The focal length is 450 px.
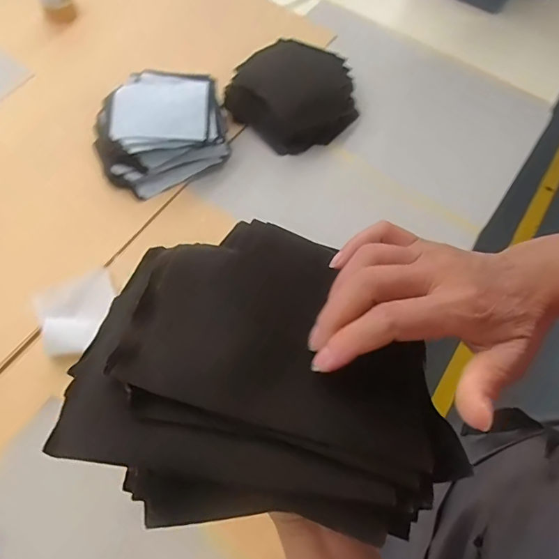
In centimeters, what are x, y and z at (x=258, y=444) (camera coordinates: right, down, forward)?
(-1.0, 8.3, 22.9)

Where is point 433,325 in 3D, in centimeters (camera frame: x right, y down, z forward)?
(8.0, 2.4, 23.6)

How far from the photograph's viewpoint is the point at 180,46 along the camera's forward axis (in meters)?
0.980

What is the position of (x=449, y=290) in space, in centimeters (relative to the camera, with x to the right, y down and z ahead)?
(9.2, 0.6, 24.5)

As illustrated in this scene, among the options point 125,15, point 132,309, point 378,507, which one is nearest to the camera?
point 378,507

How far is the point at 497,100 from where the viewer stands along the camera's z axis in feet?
3.144

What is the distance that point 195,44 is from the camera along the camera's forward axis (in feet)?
3.215

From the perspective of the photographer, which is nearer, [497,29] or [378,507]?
[378,507]

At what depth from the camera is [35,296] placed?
2.186 feet

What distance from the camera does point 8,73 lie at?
826mm

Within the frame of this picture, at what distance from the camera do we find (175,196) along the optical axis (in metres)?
0.763

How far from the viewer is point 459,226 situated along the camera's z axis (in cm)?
80.4

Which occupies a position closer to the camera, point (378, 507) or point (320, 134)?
point (378, 507)

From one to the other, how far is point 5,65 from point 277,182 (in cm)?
53.8

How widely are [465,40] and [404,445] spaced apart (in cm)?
101.1

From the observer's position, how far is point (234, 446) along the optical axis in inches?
8.98

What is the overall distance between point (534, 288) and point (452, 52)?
2.803 ft

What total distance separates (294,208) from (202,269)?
0.546 meters

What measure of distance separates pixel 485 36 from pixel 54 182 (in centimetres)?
97.0

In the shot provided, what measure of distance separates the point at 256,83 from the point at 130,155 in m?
0.252

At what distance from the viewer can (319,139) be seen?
0.800 m

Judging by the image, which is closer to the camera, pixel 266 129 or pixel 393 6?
pixel 266 129

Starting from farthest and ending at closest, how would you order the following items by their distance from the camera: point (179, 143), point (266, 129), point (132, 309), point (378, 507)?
point (266, 129) > point (179, 143) > point (132, 309) > point (378, 507)
